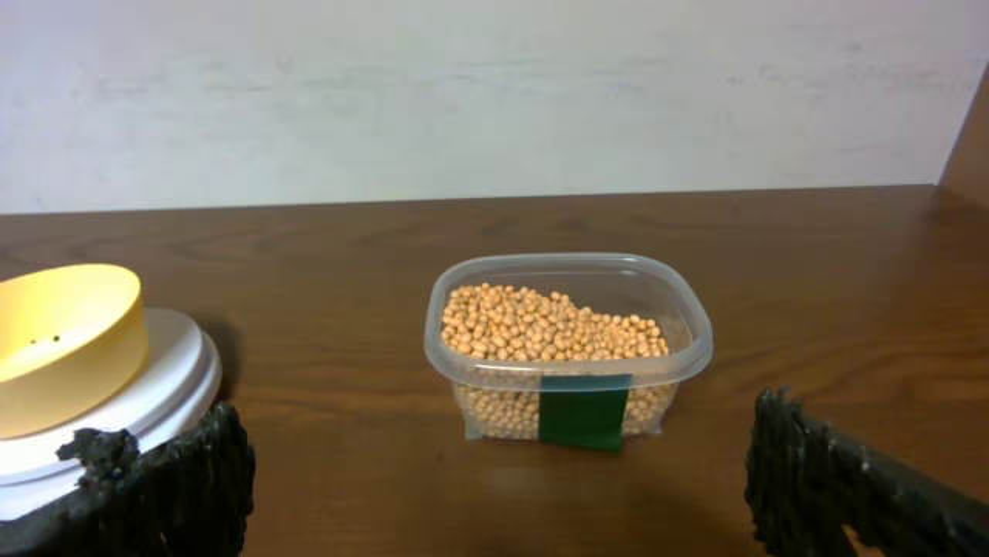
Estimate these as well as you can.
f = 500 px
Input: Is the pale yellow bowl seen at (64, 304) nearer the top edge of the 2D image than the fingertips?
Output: Yes.
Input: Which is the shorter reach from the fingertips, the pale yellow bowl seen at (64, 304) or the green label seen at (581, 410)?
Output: Closer one's the green label.
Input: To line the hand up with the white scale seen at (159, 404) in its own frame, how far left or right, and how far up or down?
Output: Aligning the claw with the white scale seen at (159, 404) in gripper coordinates takes 18.9 cm left and 11.3 cm down.
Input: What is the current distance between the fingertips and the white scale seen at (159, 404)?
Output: About 26.9 cm.
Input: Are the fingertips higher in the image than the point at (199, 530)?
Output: Yes.
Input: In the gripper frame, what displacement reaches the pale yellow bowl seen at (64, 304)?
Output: Move 27.4 cm left, 7.7 cm down and 20.8 cm forward.
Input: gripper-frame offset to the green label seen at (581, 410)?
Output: The TCP reaches the green label seen at (581, 410) after a tool-frame translation of 4.8 cm right, 10.4 cm down and 14.1 cm forward.
